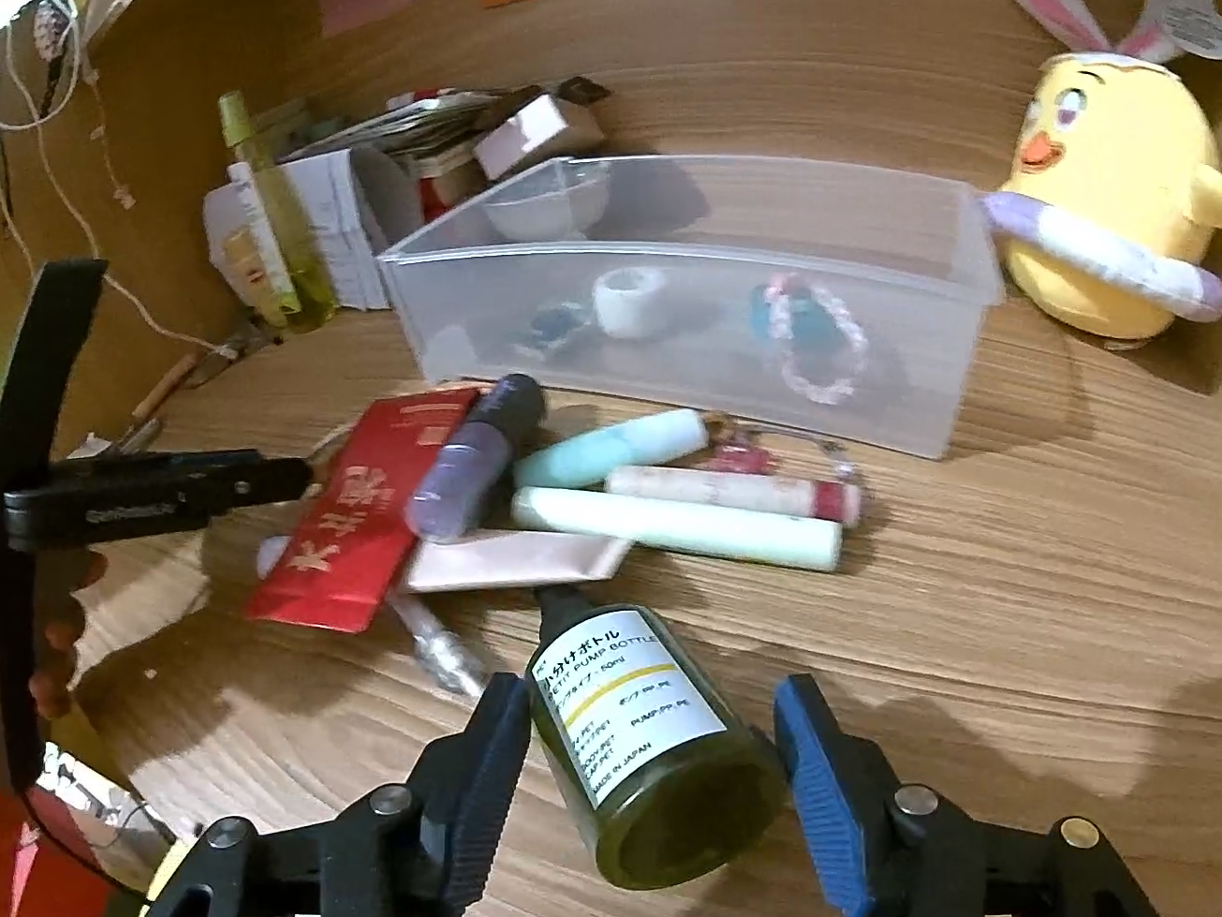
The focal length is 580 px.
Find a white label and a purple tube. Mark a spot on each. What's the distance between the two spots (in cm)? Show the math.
White label: pixel (650, 740), depth: about 9.2 cm
Purple tube: pixel (472, 468), depth: about 18.8 cm
Difference in the image plane: about 8.4 cm
Depth difference = 18.8 - 9.2 = 9.6 cm
Distance = sqrt(difference in the image plane^2 + depth difference^2) = sqrt(8.4^2 + 9.6^2) = 12.8 cm
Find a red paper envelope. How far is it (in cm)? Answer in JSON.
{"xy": [350, 515], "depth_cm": 18.6}
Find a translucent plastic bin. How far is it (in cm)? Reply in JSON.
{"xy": [697, 318], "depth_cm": 19.7}
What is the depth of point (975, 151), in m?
0.286
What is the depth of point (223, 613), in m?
0.198
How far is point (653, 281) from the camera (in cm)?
19.1
